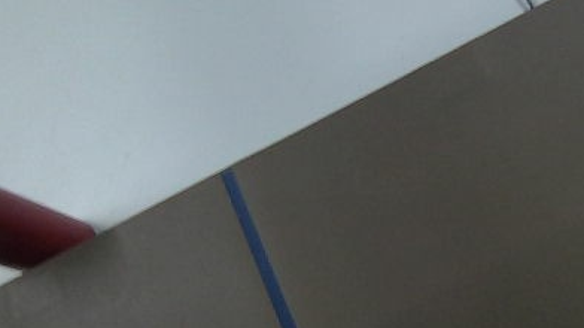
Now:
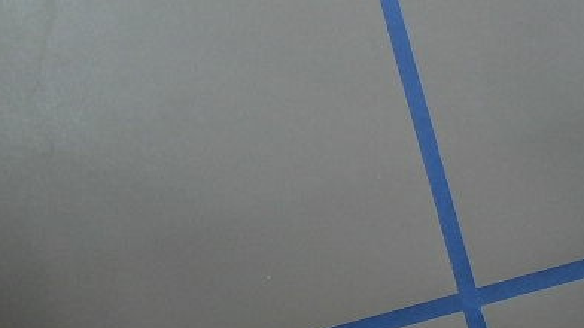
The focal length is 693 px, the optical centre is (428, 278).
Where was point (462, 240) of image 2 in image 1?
out of view
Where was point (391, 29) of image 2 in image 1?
out of view
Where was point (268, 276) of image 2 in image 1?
out of view
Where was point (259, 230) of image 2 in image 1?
out of view
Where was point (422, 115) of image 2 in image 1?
out of view
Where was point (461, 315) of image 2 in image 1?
out of view
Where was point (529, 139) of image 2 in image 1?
out of view
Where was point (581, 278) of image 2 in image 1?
out of view
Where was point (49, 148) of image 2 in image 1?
out of view
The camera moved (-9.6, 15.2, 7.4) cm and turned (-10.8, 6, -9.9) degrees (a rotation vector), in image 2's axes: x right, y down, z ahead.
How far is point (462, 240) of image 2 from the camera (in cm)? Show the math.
Match in image 1: out of view, so can't triangulate
Estimated depth: about 38.0 cm
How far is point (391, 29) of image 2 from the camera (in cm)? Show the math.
Match in image 1: out of view, so can't triangulate
Estimated depth: about 38.7 cm
